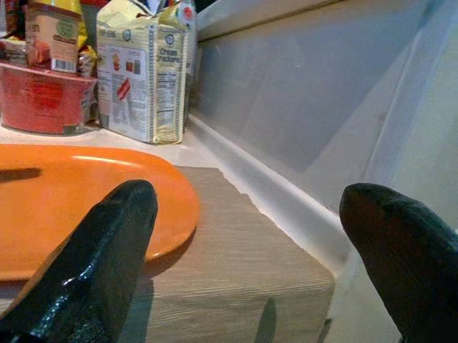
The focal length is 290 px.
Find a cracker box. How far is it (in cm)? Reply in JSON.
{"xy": [147, 74], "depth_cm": 42.3}
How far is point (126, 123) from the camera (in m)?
0.473
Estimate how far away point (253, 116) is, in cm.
37.7
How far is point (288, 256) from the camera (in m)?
0.219
